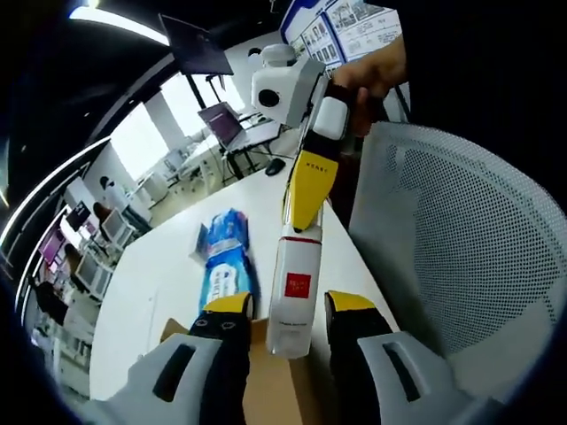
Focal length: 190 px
To pick up the white bottle at (297, 289), how wide is it across? Measure in m.
0.026 m

how far away is the white bottle at (297, 289) from the camera in this shot
Measure in m.
0.104 m

